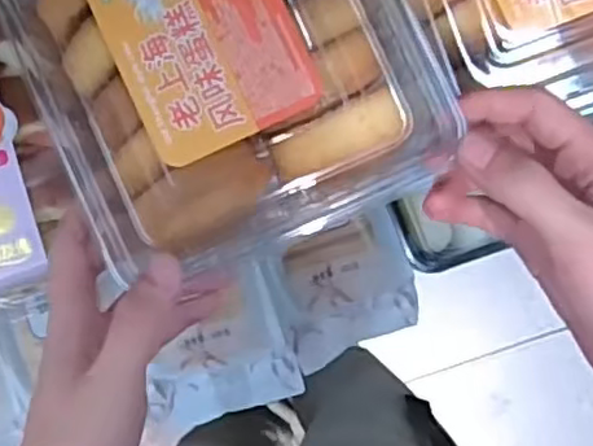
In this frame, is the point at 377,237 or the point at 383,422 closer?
the point at 377,237

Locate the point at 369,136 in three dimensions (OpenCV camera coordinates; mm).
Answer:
(28, -34, 311)

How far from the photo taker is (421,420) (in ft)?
2.473

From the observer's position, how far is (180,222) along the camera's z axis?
31.2 centimetres

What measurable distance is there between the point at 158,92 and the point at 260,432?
81.6cm

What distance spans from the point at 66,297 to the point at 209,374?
38.1cm

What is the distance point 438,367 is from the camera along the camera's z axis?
4.603 ft

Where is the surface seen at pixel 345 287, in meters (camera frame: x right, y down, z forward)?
(0.037, 0.052, 0.653)

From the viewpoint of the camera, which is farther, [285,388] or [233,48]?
[285,388]

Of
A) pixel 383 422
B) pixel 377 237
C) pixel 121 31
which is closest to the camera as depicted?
pixel 121 31

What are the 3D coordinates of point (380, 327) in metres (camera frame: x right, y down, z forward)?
(0.066, 0.085, 0.665)

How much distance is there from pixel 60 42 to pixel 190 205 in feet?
0.289

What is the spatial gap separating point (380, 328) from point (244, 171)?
37.3 cm

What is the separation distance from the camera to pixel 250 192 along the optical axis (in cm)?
32.4

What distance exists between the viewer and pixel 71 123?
1.028ft

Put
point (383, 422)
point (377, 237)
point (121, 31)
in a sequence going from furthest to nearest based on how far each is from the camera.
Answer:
point (383, 422), point (377, 237), point (121, 31)

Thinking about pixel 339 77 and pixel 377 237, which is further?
pixel 377 237

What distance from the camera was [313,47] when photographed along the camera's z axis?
0.304 m

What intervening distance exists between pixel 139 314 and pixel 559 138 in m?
0.176

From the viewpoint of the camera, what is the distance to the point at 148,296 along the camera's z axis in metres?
0.285

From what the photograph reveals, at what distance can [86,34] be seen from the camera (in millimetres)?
309

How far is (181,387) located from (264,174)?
39.1cm

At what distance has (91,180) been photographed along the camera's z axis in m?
0.316
